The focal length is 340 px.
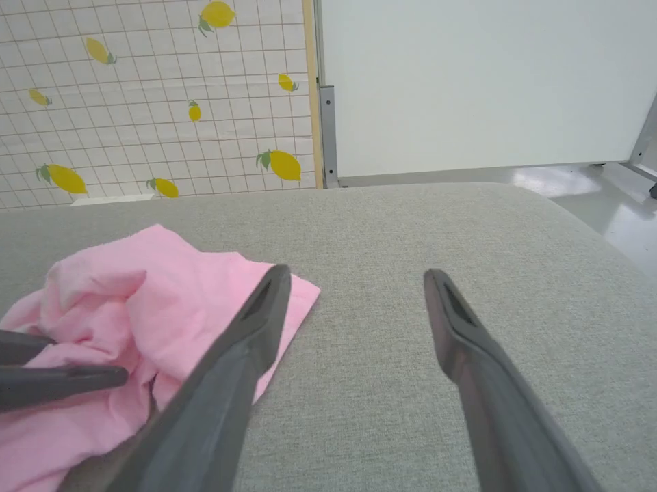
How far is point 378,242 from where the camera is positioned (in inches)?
13.19

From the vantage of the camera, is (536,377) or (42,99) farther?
(42,99)

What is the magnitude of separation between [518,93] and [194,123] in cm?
95.9

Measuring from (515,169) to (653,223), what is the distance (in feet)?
1.463

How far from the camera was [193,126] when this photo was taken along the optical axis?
33.85 inches

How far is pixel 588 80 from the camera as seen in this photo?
100.5 centimetres

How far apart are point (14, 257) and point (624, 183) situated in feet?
5.534

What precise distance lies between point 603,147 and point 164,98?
4.607 feet

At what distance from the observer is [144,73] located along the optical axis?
0.784m

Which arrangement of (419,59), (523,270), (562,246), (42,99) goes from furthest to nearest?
(419,59) > (42,99) > (562,246) > (523,270)

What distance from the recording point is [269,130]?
0.874 meters

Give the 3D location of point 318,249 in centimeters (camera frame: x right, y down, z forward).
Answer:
(-0.9, 0.4, 32.8)

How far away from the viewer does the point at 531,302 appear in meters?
0.261

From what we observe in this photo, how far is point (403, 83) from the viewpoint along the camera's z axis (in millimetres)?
990

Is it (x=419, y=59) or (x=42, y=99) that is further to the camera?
(x=419, y=59)

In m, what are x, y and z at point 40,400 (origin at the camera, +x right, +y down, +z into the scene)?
(-0.135, 0.073, 0.160)

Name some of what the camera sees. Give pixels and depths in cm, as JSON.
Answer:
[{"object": "white panel", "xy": [486, 81], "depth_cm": 99.9}, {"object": "grid-patterned screen", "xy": [111, 103], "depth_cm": 81.9}]

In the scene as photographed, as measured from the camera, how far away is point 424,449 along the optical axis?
0.181 metres
